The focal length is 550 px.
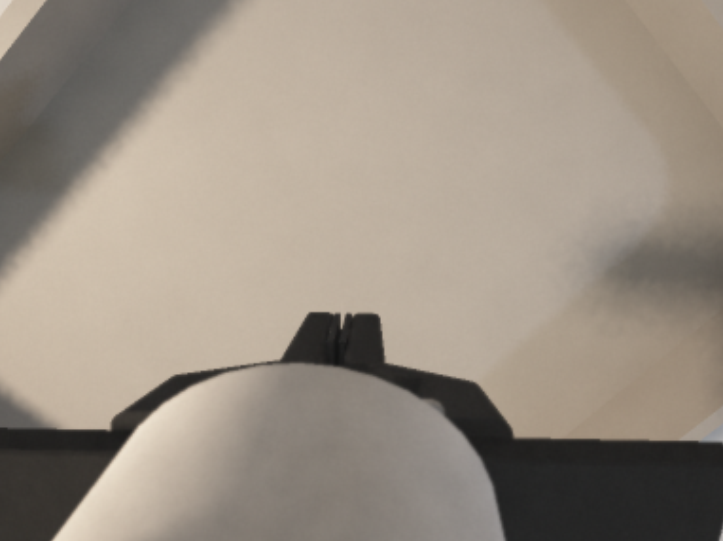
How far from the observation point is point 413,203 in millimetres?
195

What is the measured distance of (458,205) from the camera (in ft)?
0.639

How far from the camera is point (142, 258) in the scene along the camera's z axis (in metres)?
0.207

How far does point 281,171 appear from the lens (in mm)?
194

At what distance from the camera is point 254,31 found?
18.0cm

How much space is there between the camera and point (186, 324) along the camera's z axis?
0.705 feet

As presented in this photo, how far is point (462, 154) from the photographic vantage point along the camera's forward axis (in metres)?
0.189

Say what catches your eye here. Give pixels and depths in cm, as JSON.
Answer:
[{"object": "tray", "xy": [351, 148], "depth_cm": 19.1}]
